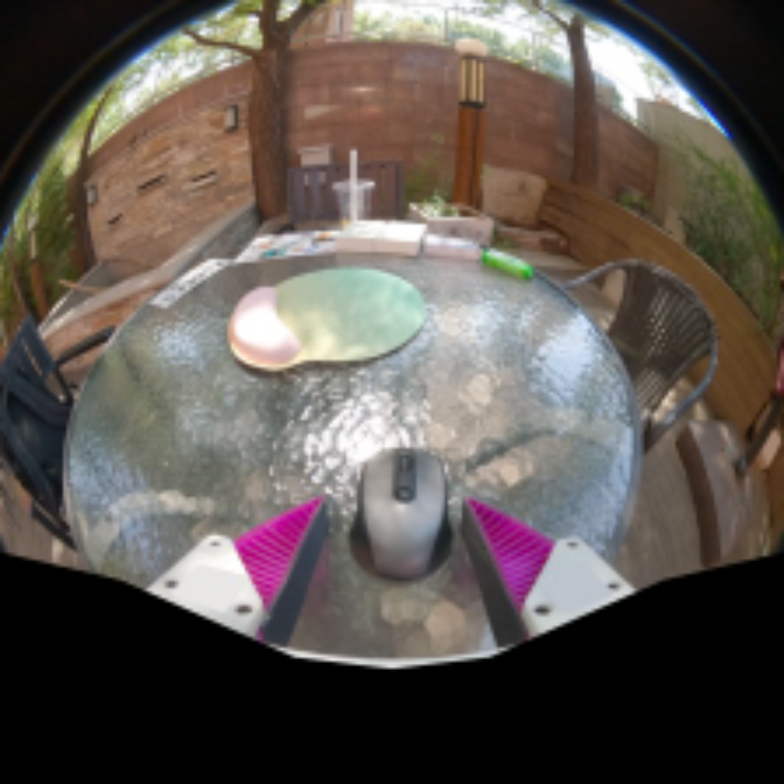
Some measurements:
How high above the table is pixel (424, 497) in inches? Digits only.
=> 1.3
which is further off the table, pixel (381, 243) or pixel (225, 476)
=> pixel (381, 243)
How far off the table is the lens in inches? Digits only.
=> 7.7
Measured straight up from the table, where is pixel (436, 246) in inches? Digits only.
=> 0.6
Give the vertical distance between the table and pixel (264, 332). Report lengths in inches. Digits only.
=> 0.8
